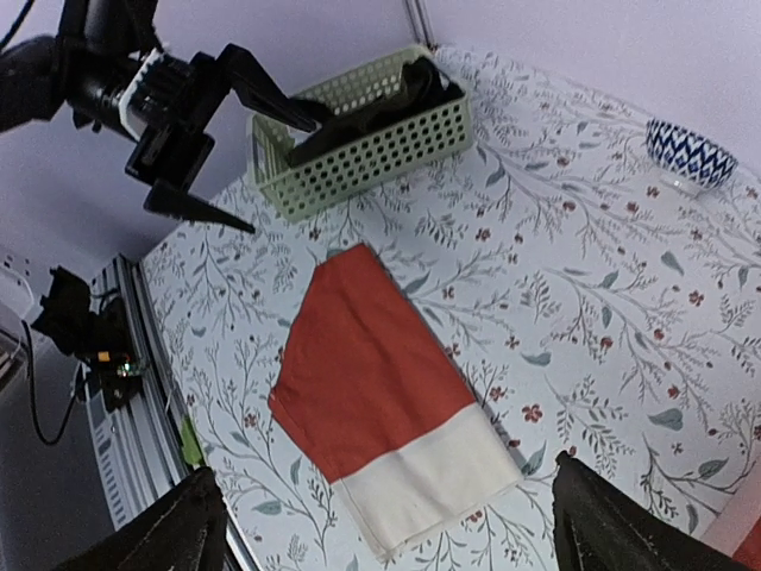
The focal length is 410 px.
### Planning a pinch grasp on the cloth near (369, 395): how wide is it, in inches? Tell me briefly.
Around 6.1 in across.

